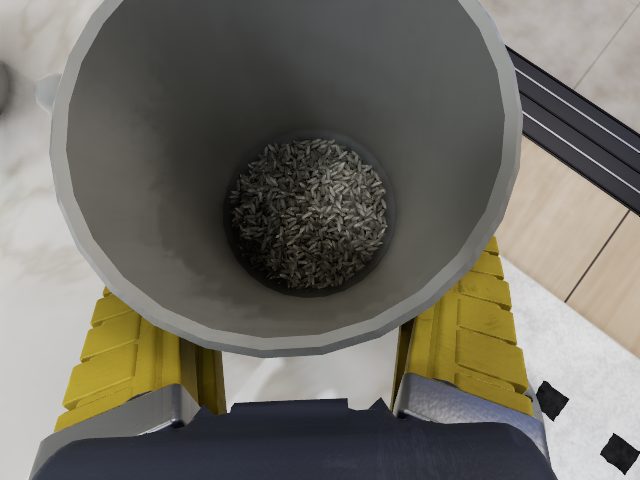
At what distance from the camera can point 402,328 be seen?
0.102 metres

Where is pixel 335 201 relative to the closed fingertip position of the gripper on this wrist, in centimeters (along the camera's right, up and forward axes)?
(1.6, 1.5, 1.5)

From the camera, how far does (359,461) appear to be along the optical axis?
0.043m

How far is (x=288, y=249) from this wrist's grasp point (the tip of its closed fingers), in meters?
0.024

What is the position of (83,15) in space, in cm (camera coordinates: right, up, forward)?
(-20.8, 19.7, 23.3)

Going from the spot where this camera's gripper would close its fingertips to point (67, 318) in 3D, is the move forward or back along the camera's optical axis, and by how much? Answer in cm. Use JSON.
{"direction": "forward", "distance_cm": 5.4}

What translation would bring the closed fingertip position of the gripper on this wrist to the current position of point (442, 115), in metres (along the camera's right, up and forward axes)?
(0.047, 0.032, -0.059)

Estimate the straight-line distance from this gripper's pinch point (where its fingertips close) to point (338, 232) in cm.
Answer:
2.1

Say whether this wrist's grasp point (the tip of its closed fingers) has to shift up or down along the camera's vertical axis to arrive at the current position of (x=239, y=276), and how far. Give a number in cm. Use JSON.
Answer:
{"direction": "down", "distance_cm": 2.7}

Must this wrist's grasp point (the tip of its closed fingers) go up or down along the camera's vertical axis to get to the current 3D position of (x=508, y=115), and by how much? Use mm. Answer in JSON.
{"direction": "up", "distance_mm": 19}

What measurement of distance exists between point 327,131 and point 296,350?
0.141 m

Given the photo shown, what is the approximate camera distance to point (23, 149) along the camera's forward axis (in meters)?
0.219

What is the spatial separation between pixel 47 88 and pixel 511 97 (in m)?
0.130

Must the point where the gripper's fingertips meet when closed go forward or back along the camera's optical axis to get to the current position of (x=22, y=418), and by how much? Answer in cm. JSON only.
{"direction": "forward", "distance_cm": 4.6}

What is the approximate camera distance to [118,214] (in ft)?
0.237

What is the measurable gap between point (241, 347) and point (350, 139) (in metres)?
0.140

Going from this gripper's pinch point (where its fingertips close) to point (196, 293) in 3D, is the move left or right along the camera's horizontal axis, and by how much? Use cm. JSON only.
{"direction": "left", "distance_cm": 2.8}

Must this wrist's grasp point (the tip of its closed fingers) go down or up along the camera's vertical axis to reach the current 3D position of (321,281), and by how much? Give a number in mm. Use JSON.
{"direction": "down", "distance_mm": 32}

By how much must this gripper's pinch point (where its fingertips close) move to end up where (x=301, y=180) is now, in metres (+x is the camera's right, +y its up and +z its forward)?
(-0.005, 0.028, 0.018)

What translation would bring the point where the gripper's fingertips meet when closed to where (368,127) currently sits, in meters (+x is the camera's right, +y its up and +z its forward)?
(0.032, 0.051, -0.007)
